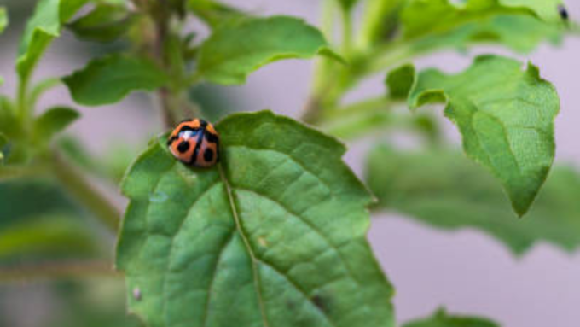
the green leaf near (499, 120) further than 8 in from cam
no
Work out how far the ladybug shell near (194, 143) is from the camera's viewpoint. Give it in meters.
I'd estimate 0.099 m.
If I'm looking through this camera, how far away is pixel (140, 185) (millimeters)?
Its depth is about 99 mm.
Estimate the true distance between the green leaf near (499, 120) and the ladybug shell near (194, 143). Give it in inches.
Roughly 1.1 in.
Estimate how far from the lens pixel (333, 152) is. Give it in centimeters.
The camera is 9.9 cm from pixel (333, 152).
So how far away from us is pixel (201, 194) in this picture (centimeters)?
Approximately 10.1 cm.
